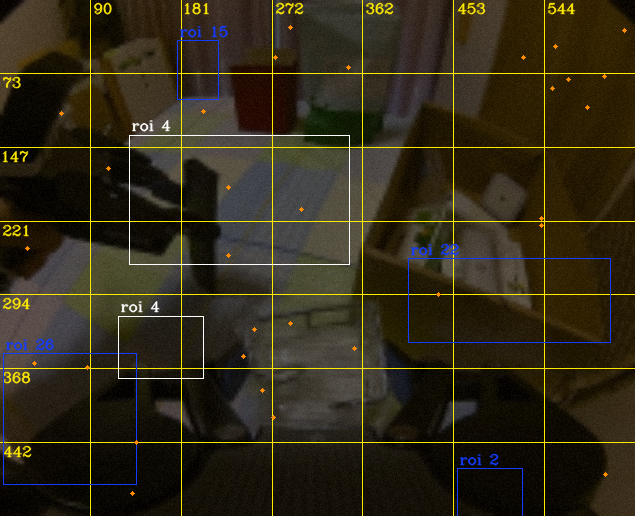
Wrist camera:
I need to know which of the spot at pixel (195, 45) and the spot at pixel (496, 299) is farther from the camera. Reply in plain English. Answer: Between the spot at pixel (195, 45) and the spot at pixel (496, 299), the greater distance from the camera belongs to the spot at pixel (195, 45).
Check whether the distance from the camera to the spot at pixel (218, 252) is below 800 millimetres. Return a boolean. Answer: true
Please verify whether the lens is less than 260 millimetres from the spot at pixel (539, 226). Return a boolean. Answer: false
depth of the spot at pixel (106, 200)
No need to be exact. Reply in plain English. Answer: The camera sees the spot at pixel (106, 200) at a depth of 128 millimetres.
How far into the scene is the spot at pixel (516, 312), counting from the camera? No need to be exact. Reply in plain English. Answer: Along the camera's viewing axis, the spot at pixel (516, 312) is 168 millimetres out.
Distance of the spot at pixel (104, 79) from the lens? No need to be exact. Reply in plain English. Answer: The z-distance from the camera to the spot at pixel (104, 79) is 773 millimetres.
